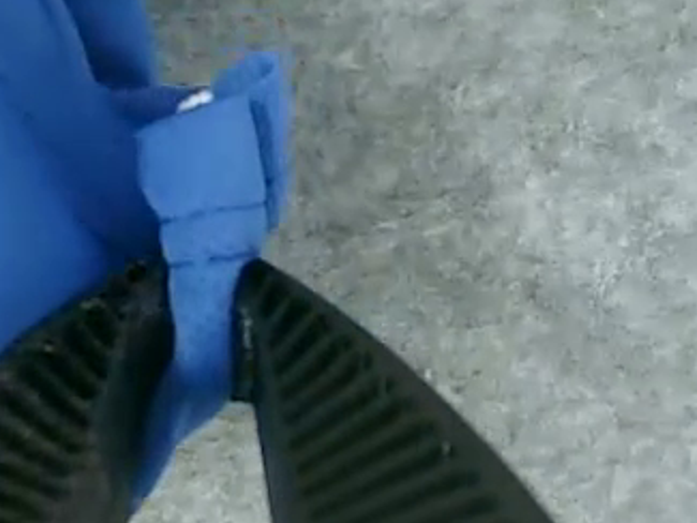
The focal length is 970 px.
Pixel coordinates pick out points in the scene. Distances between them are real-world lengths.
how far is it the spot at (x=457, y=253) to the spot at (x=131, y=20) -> Roughly 7cm.
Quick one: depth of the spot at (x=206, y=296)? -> Roughly 13cm.
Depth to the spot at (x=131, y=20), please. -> Roughly 13cm.
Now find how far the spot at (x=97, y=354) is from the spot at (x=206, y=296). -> Roughly 2cm.
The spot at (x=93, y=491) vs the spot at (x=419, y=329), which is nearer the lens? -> The spot at (x=93, y=491).
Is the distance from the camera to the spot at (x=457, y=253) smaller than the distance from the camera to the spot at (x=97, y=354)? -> No.
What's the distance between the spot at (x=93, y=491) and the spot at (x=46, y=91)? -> Roughly 5cm.
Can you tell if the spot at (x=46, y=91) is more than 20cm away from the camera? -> No.
